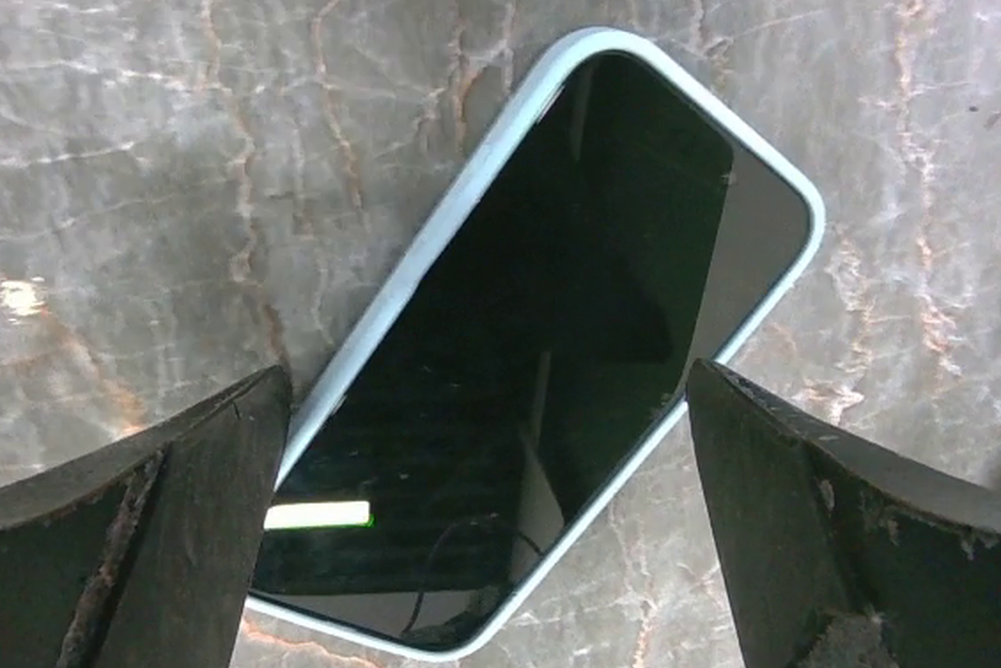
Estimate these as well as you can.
Q1. Range to the phone? Use centimeters.
A1. 14.8 centimetres.

Q2. What would the phone measure tip to tip? Use centimeters.
A2. 15.7 centimetres.

